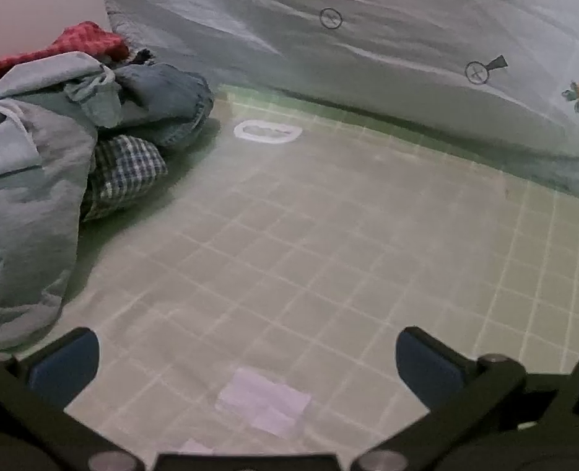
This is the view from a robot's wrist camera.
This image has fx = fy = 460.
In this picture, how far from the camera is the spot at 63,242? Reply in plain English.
The z-distance from the camera to the spot at 63,242 is 36.5 cm.
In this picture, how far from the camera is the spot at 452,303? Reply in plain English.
The z-distance from the camera to the spot at 452,303 is 37.3 cm.
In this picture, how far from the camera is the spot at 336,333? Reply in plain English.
The z-distance from the camera to the spot at 336,333 is 35.5 cm.
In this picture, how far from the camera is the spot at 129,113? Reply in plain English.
The z-distance from the camera to the spot at 129,113 is 46.8 cm.
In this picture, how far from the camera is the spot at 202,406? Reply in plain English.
The z-distance from the camera to the spot at 202,406 is 30.3 cm.
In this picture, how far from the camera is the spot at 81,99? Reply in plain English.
The z-distance from the camera to the spot at 81,99 is 40.5 cm.
